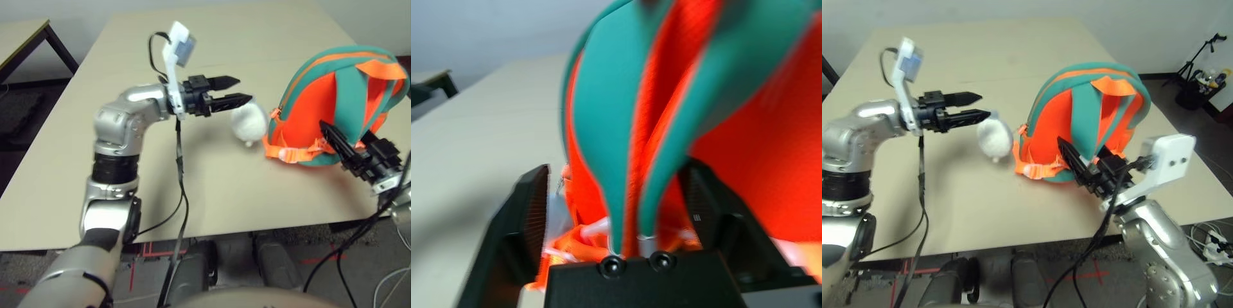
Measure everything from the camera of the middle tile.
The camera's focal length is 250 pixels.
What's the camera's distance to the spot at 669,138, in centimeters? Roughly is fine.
10 cm

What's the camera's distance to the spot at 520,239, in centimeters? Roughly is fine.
8 cm

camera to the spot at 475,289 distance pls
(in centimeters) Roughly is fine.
6 cm

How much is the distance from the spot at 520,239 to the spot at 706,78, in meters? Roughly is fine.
0.09 m

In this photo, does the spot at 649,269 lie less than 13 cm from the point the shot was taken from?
Yes

